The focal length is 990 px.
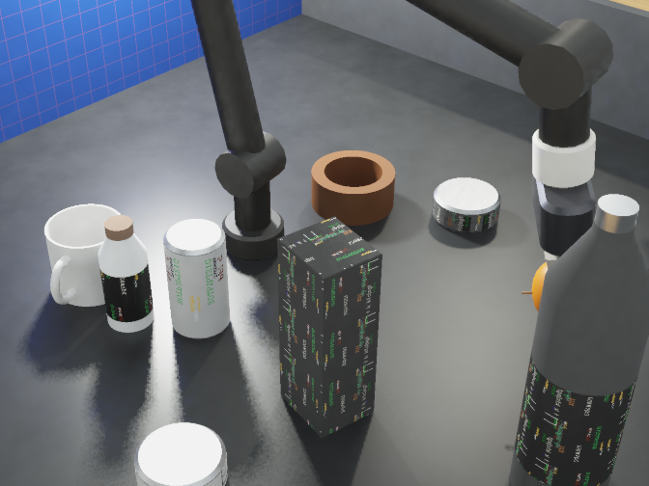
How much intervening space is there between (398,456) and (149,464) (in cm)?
23.8

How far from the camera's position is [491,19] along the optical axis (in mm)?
857

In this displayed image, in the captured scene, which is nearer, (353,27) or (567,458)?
(567,458)

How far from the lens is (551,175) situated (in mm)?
894

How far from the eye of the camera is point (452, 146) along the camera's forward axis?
4.736 feet

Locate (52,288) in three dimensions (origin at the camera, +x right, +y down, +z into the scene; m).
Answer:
(-0.299, 0.050, 1.080)

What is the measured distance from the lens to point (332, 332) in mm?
903

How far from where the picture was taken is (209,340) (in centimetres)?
109.2

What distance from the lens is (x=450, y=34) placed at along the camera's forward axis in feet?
5.326

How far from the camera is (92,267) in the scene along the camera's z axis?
43.58 inches

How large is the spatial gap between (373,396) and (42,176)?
62.7 cm

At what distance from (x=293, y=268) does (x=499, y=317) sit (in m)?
0.328

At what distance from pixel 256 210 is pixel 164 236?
169 mm

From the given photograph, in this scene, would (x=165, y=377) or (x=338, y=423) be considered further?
(x=165, y=377)

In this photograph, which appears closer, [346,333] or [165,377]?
[346,333]

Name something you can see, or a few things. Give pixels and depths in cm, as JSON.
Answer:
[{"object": "bottle", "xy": [126, 277], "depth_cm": 105.6}, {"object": "can", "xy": [466, 205], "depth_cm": 125.3}]

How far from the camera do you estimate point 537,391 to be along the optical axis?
0.843 m

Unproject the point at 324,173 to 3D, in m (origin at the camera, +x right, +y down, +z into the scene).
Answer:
(-0.001, -0.091, 1.289)
